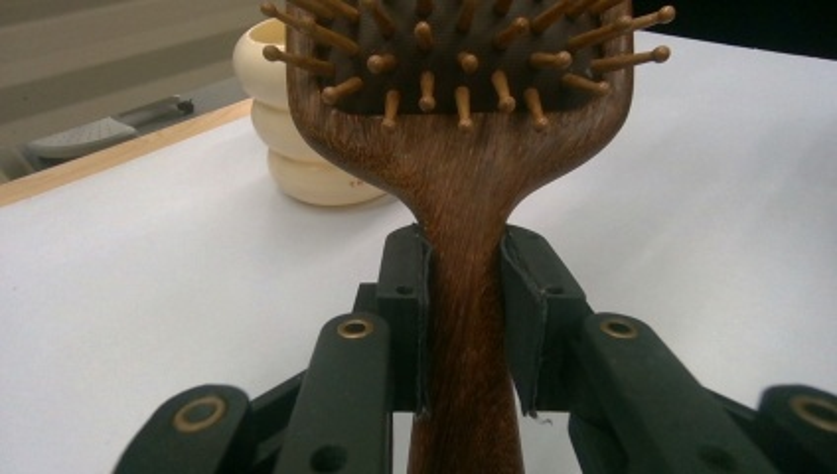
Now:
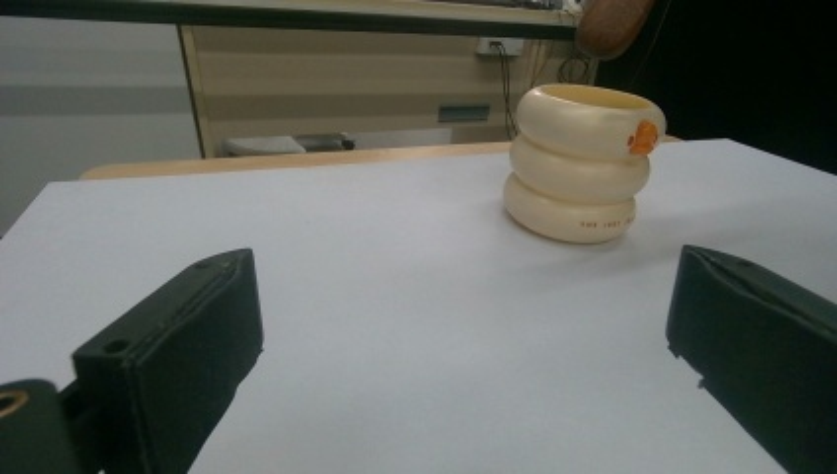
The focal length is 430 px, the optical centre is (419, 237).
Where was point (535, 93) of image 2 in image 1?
[246, 36]
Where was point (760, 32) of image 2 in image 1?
out of view
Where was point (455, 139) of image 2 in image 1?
hidden
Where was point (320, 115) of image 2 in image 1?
[125, 86]
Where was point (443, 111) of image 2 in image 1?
hidden
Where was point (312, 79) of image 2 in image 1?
[93, 45]
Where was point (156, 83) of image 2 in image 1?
out of view
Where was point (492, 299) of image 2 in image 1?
[252, 323]
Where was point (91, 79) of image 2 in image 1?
out of view
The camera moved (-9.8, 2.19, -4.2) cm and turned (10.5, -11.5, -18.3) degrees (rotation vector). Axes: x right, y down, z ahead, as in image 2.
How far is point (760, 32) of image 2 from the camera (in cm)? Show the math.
Same point in image 1: out of view, so can't triangulate
Depth ≈ 90.4 cm
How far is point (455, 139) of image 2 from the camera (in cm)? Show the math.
Same point in image 1: hidden, so can't triangulate
Depth ≈ 165.6 cm
